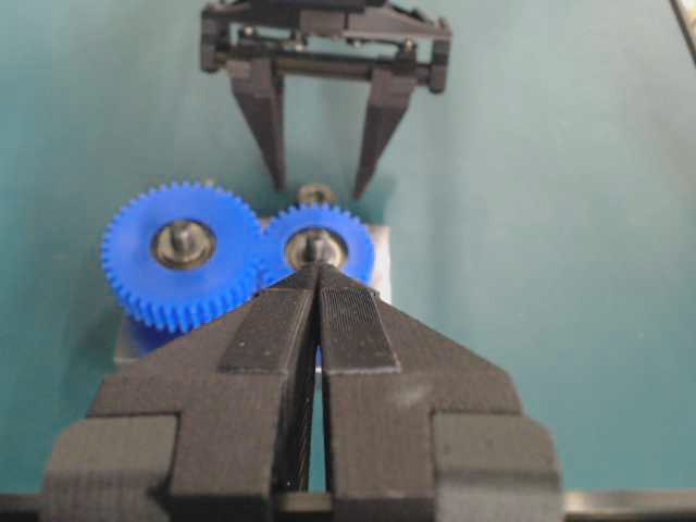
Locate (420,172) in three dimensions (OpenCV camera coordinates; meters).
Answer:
(0.060, -0.060, 0.490)

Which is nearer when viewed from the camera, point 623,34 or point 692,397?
point 692,397

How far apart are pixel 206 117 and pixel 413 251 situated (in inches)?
7.35

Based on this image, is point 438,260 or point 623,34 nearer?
point 438,260

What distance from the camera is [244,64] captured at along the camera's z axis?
0.377m

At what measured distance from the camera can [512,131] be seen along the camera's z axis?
1.707ft

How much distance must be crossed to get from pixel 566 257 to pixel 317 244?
0.612ft

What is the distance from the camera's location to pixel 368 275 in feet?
1.208

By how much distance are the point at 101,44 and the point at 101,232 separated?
193mm

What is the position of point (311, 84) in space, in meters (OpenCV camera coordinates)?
(-0.019, -0.134, 0.538)

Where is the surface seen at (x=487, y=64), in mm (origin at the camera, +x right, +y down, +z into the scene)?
(124, -157, 564)

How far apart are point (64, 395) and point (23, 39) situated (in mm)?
319

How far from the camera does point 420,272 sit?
440mm

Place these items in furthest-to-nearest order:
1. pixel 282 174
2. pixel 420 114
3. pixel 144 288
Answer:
1. pixel 420 114
2. pixel 282 174
3. pixel 144 288

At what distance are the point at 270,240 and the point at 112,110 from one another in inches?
8.48

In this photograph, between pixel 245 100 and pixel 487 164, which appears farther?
pixel 487 164

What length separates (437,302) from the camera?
42.7cm

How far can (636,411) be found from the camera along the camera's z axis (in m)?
0.392

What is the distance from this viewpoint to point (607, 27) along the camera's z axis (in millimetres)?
604

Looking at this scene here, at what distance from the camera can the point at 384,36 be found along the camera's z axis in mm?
372

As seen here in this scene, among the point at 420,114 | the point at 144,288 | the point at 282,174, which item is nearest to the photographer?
the point at 144,288

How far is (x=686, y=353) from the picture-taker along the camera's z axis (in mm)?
416

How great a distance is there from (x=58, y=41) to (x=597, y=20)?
0.459m
